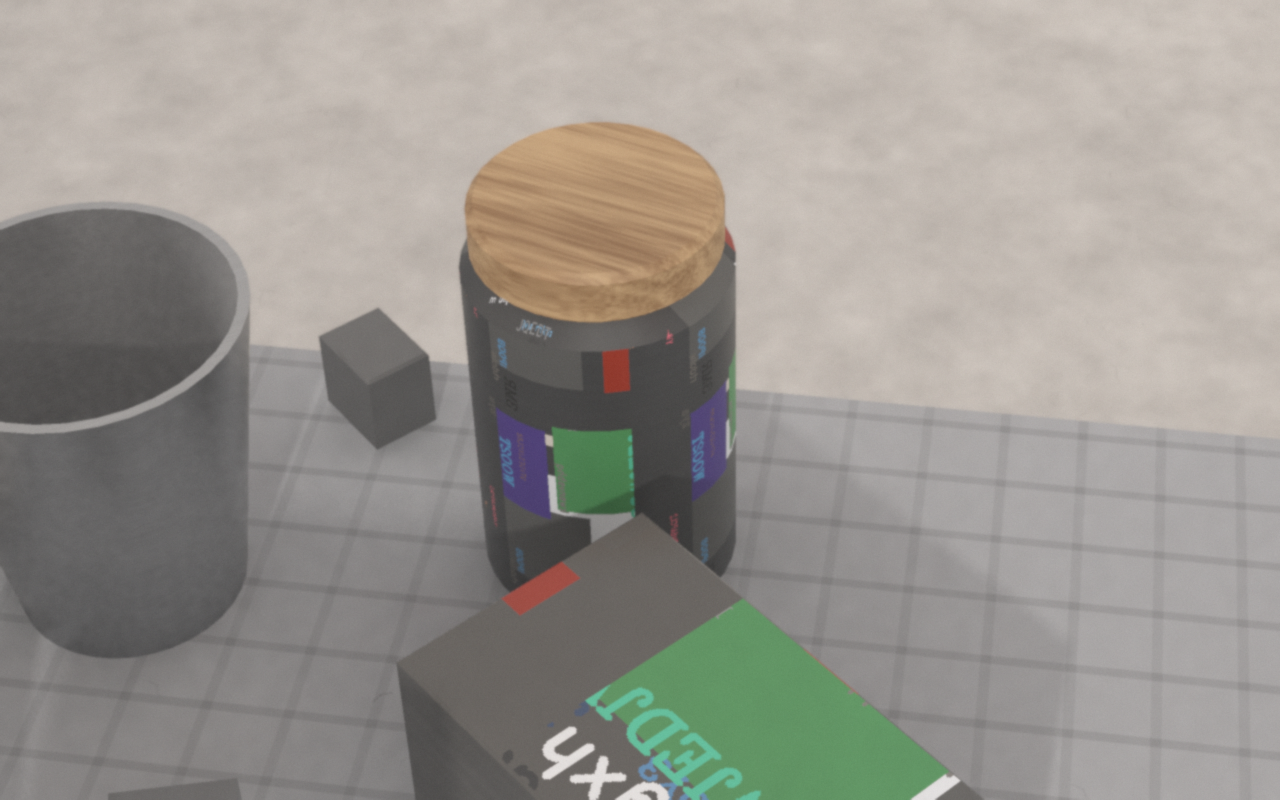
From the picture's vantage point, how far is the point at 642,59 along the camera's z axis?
76.53 inches

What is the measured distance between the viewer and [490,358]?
0.601m

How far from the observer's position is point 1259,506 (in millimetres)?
682

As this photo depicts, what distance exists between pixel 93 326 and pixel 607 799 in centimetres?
22.4

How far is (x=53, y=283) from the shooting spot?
0.651 meters

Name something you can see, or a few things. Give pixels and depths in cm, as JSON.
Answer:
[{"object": "jar", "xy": [600, 345], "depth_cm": 58.3}]

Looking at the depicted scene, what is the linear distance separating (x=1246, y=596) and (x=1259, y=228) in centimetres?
116.0

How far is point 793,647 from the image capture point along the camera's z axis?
548 millimetres

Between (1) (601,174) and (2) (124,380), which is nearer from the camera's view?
(1) (601,174)

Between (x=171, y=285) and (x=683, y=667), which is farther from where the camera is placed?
(x=171, y=285)

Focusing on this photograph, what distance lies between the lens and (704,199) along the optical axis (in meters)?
0.592

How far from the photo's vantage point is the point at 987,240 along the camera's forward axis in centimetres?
176.9

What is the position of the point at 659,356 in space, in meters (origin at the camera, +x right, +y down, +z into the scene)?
(0.005, -0.010, 0.589)

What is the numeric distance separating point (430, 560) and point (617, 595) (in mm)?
126

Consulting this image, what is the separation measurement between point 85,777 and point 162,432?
9.6 cm

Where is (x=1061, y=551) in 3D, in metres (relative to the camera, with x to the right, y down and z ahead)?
(0.114, 0.041, 0.672)

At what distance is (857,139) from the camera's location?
1.860 m

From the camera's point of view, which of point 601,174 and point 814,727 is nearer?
point 814,727
